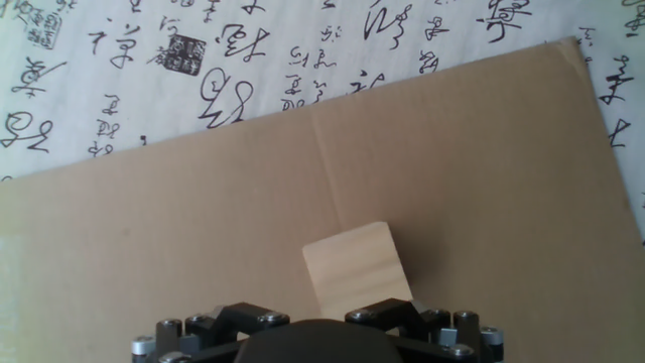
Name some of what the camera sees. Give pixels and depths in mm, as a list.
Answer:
- block (358, 267): 317 mm

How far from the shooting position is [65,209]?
36.8cm

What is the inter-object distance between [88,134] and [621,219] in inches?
17.25

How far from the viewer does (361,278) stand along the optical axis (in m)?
0.315

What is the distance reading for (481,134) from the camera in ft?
1.218

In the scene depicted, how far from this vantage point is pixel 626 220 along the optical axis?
1.199 feet

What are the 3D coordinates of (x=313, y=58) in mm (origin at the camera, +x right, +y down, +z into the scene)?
(-10, -99, 383)

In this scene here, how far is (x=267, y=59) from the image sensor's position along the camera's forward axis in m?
0.383

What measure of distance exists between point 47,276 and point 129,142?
123 mm

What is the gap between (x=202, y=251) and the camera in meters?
0.364

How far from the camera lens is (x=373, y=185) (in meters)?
0.368

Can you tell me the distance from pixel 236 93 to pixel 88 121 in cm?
12.4

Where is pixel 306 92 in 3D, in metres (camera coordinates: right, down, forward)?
(-0.016, -0.071, 0.380)

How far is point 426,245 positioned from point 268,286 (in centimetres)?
13.0

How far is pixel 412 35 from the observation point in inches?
15.13
